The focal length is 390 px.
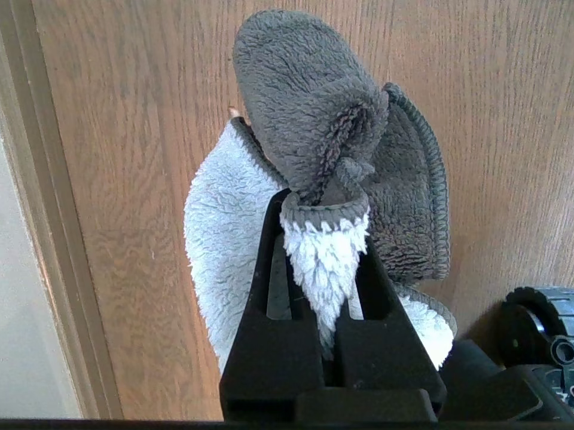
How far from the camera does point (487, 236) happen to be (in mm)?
513

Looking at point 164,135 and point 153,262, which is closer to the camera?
point 164,135

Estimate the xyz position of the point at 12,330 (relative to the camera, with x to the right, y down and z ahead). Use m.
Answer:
(-0.286, 0.121, 0.394)

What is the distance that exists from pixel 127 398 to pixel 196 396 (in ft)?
0.37

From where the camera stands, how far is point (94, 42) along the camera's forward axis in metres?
0.41

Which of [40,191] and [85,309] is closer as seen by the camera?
[40,191]

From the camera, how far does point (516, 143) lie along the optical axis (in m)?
0.47

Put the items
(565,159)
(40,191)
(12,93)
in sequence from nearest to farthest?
(12,93) < (40,191) < (565,159)

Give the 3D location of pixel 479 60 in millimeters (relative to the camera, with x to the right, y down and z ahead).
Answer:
(208, -168, 428)

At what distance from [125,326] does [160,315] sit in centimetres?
5.6

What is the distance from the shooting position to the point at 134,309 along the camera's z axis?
543 mm

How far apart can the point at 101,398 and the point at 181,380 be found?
0.12 metres

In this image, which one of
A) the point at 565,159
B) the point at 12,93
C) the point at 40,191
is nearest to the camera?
the point at 12,93

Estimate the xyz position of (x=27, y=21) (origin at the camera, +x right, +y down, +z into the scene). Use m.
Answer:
(-0.258, -0.192, 0.381)

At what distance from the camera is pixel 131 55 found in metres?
0.41

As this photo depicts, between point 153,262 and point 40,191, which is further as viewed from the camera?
point 153,262

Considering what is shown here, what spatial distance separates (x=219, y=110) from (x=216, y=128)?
20 mm

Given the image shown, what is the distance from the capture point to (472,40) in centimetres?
42.0

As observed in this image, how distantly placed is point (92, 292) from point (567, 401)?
1.794 feet

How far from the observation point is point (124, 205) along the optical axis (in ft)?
1.57

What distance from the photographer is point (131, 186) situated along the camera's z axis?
470 mm

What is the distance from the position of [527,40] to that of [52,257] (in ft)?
1.88

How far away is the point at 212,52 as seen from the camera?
1.362 feet
